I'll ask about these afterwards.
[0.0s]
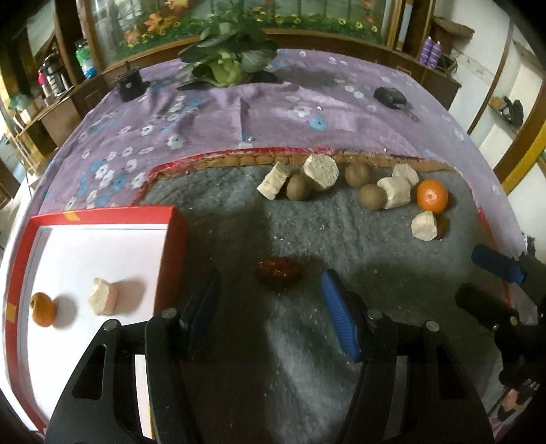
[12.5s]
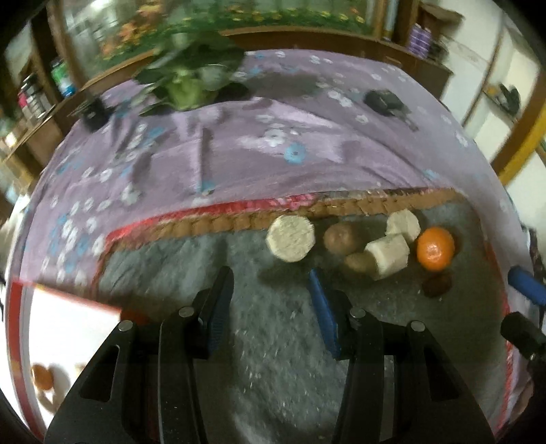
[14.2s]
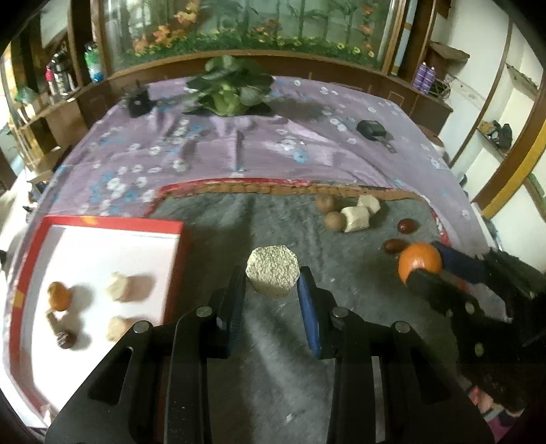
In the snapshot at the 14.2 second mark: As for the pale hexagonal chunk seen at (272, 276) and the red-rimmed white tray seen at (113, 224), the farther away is the red-rimmed white tray.
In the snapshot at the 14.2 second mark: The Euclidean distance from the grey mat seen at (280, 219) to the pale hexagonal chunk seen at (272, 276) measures 120 mm.
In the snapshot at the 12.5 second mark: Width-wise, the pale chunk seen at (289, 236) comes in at 32 mm.
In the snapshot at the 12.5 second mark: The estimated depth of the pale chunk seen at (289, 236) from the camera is 133 mm.
